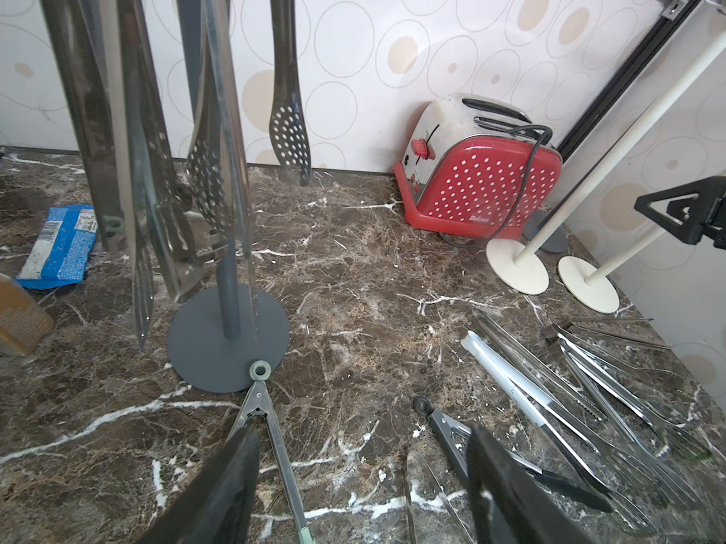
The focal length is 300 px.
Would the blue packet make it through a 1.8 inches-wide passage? Nope
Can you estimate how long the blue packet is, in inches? 4.8
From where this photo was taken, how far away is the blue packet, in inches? 14.7
